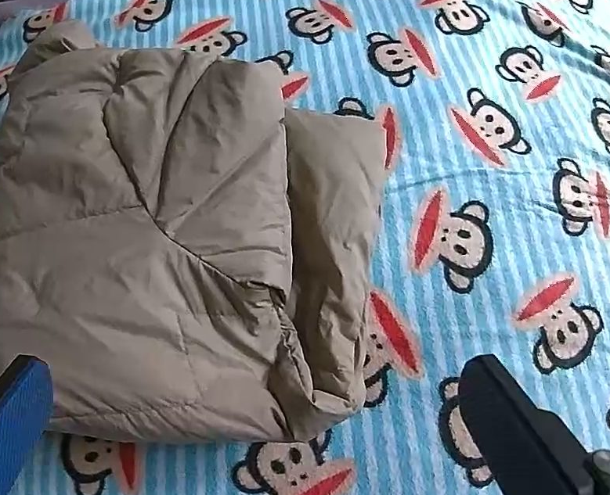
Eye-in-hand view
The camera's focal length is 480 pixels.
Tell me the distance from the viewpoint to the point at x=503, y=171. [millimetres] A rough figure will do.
Depth: 406 millimeters.
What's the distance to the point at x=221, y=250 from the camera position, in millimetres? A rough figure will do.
Its depth is about 286 millimeters.
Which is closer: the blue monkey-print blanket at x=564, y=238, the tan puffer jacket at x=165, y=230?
Should be the tan puffer jacket.
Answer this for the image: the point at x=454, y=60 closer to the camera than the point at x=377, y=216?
Nope
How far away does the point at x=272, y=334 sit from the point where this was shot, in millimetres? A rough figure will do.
The depth is 299 millimeters.
